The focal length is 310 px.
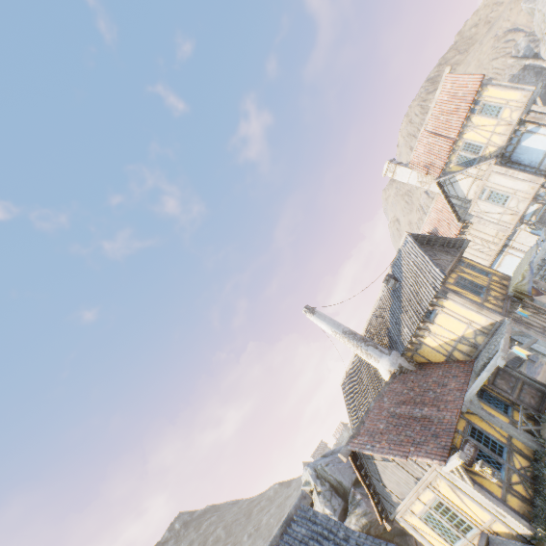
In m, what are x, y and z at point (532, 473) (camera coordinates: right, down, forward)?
(9.30, 7.11, 10.97)

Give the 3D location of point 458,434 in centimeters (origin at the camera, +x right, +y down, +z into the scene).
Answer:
(673, 577, 1107)

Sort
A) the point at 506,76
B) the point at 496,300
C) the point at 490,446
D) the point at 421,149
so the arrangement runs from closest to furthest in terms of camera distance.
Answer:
the point at 490,446 → the point at 496,300 → the point at 421,149 → the point at 506,76

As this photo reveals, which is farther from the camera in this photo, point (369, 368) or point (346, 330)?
point (369, 368)

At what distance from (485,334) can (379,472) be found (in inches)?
307

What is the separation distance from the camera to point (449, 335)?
604 inches

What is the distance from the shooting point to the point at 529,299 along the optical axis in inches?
580

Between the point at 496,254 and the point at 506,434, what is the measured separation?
15568 mm

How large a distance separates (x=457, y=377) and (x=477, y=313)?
309cm

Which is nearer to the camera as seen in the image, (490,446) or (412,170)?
(490,446)

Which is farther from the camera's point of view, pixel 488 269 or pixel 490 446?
pixel 488 269

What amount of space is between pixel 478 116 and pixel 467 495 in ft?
71.7

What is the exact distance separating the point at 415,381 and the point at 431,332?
264 centimetres

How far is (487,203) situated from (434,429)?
55.3 ft

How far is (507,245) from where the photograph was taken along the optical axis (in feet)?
74.5

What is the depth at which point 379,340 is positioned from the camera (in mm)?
19476

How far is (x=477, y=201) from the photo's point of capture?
21431 mm

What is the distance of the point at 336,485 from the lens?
1823 cm

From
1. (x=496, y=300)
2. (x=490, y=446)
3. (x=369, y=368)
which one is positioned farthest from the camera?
(x=369, y=368)

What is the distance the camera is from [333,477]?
60.6 ft

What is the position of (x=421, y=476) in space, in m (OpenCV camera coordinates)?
(5.46, 7.35, 11.33)

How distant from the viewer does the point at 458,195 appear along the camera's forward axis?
2220cm

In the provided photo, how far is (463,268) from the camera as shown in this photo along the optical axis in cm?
1735
